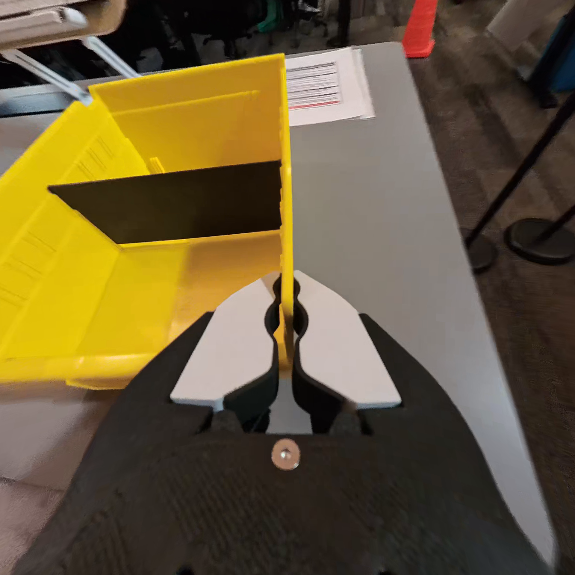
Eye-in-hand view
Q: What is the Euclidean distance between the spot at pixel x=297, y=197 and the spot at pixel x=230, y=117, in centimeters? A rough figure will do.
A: approx. 11 centimeters
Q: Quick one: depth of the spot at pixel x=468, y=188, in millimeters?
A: approx. 1247 millimeters
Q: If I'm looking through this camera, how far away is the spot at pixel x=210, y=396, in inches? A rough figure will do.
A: approx. 3 inches
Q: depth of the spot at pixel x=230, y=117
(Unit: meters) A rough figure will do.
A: approx. 0.27 meters
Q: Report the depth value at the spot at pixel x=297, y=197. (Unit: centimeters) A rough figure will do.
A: approx. 28 centimeters
